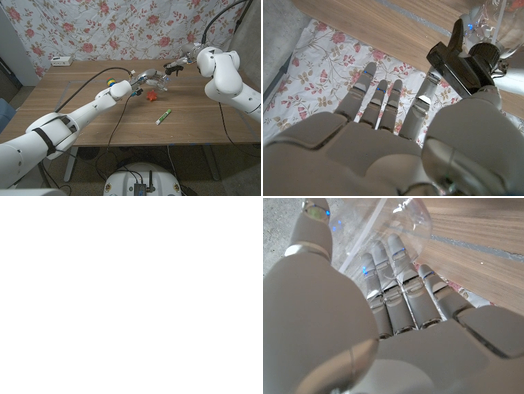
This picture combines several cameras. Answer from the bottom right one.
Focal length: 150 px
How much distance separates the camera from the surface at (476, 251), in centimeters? 29 centimeters
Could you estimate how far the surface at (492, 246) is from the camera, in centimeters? 25 centimeters
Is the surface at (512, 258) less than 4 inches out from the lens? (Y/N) N
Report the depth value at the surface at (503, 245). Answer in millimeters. 233 millimeters
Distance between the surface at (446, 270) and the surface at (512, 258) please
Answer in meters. 0.27 meters
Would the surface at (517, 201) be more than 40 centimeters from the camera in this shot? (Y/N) N
